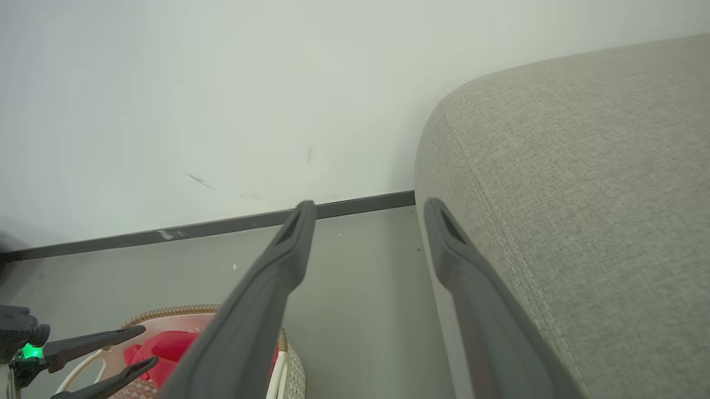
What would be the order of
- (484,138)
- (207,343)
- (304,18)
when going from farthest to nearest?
1. (304,18)
2. (484,138)
3. (207,343)

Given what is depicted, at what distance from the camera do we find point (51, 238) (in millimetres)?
737

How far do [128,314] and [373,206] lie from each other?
61.1 centimetres

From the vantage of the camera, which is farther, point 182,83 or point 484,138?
point 182,83

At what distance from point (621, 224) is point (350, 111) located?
0.42m

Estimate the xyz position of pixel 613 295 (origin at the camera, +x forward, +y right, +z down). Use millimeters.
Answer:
(129, 127, 36)

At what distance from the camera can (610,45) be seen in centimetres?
39.4

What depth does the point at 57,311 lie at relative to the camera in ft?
2.10

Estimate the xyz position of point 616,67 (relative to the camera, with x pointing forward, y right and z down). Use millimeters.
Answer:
(243, 247, -146)

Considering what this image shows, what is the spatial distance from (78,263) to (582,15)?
4.115 feet

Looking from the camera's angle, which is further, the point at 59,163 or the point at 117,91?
the point at 59,163

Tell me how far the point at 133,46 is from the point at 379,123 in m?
0.40

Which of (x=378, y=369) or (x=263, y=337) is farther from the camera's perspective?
(x=378, y=369)

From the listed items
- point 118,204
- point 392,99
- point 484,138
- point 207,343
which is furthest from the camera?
point 118,204

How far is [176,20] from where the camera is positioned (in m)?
0.38

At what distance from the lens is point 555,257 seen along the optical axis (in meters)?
0.15

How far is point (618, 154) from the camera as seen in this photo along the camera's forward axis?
0.17m

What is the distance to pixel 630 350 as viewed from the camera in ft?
0.37

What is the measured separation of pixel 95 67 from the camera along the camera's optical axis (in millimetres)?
416

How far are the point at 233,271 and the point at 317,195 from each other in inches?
10.40

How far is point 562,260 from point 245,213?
651 mm

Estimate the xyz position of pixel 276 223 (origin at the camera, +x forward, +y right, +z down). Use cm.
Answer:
(69.3, -19.9, 0.4)

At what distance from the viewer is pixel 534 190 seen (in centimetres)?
18.2
